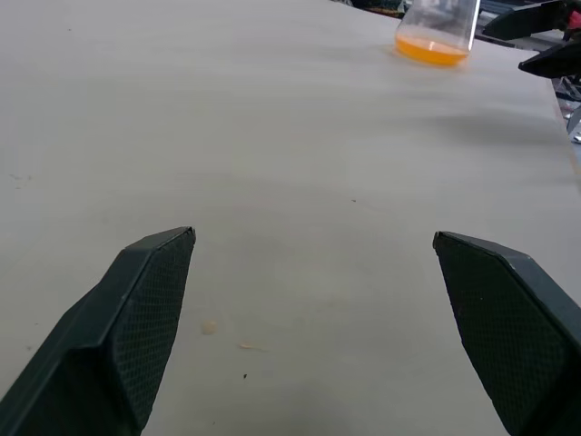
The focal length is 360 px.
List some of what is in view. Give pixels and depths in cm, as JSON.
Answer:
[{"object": "orange-filled vessel", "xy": [436, 33], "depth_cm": 45.6}]

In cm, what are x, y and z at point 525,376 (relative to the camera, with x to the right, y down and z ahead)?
(4.3, 2.9, 6.5)

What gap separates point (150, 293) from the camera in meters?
0.07

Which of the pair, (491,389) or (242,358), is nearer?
(491,389)

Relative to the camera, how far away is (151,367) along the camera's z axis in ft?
0.23

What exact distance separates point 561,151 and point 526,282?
1.155 ft

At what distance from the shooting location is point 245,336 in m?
0.13

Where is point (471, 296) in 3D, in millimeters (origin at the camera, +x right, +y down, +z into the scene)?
(42, 18, 83)

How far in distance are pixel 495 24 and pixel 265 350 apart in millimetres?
428

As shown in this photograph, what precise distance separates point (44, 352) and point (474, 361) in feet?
0.28

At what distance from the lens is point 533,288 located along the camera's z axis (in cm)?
6.6

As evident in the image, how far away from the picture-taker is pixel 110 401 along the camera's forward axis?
61mm

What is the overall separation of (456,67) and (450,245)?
19.00 inches

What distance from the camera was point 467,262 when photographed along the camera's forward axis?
0.279ft

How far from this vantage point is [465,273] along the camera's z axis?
0.09m

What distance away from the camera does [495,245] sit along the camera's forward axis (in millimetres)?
82

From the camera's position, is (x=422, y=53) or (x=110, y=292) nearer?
(x=110, y=292)

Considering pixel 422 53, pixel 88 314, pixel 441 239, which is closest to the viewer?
pixel 88 314
